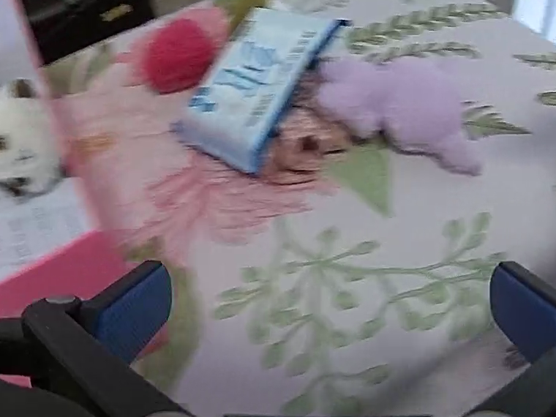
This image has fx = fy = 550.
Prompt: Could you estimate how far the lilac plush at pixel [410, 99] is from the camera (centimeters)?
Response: Maybe 35.2cm.

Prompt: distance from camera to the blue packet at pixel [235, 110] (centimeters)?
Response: The camera is 35.8cm from the blue packet at pixel [235, 110].

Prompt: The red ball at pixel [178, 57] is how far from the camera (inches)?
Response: It's about 16.0in away.

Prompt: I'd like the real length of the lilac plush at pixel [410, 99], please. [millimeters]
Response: I make the lilac plush at pixel [410, 99] about 101mm.

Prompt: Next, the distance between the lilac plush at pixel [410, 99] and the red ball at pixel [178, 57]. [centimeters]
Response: Roughly 18.0cm.

